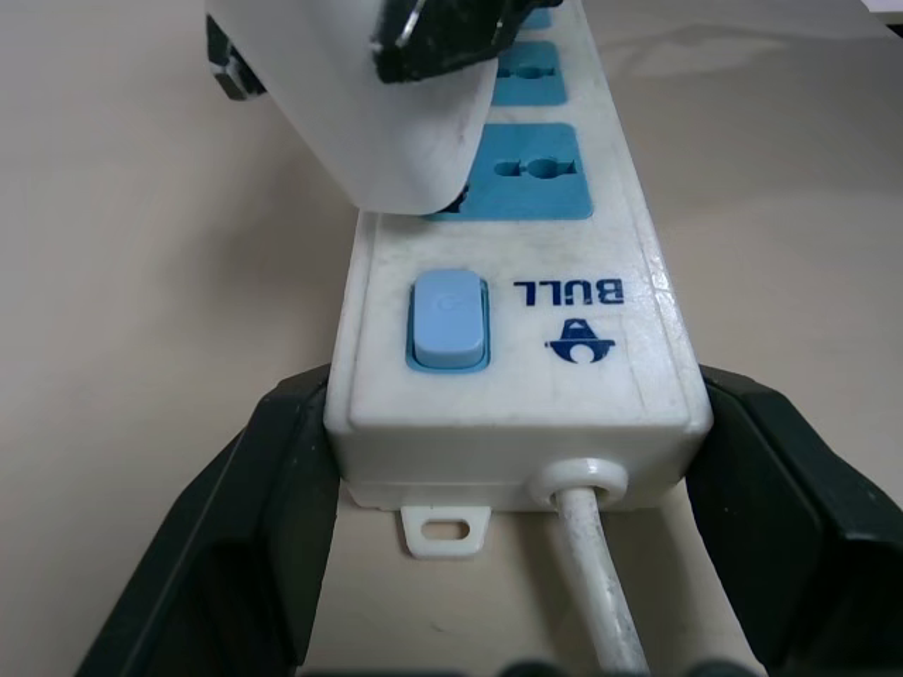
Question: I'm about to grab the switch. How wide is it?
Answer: about 0.012 m

